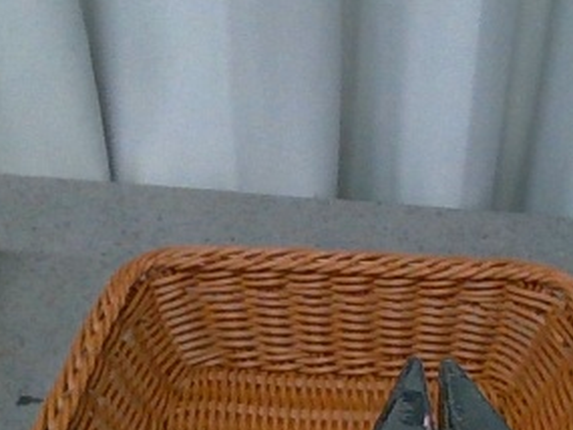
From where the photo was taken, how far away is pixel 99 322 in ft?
1.255

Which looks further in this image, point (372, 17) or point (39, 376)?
point (372, 17)

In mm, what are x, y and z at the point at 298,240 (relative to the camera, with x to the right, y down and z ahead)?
(9, 17, 549)

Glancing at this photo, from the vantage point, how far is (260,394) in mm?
409

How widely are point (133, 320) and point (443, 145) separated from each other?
0.266 meters

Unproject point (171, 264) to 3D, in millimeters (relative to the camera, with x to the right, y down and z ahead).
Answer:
(-58, 25, 416)

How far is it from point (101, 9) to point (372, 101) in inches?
7.78

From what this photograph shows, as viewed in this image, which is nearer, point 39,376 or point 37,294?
point 39,376

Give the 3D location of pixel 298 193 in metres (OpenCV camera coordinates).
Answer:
(0.010, -0.016, 0.597)

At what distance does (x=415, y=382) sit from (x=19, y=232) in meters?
0.512

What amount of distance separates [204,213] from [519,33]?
0.254 metres

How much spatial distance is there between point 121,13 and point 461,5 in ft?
0.745

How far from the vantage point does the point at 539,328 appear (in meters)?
0.392

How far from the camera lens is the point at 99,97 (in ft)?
1.945

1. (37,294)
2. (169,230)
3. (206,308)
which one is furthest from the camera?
(169,230)

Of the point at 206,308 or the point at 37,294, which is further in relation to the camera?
the point at 37,294

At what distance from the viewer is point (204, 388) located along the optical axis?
415 millimetres

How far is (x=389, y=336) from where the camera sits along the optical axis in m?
0.415

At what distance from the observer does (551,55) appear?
54.4cm

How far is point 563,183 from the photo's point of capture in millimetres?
579

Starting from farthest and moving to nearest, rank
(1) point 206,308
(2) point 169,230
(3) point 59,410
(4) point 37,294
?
(2) point 169,230 > (4) point 37,294 > (1) point 206,308 > (3) point 59,410

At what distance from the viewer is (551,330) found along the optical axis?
38.3 cm

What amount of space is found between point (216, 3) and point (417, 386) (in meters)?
0.455
